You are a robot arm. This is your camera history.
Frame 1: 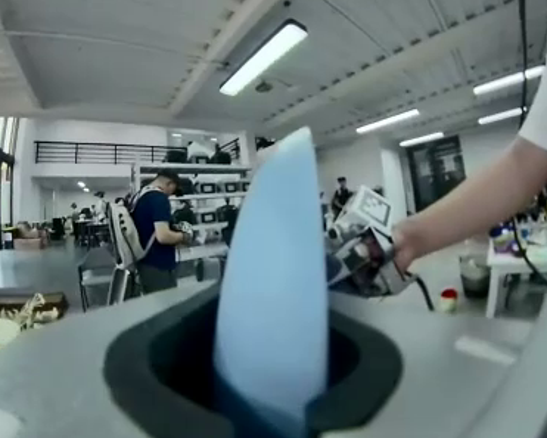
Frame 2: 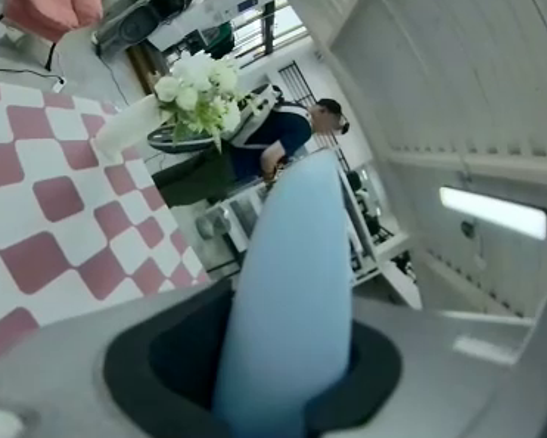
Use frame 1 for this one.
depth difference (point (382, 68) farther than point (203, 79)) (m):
0.43
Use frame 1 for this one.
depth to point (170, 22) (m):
1.36
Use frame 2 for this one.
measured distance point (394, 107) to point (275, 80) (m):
5.25
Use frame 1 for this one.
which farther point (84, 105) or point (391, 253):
point (84, 105)
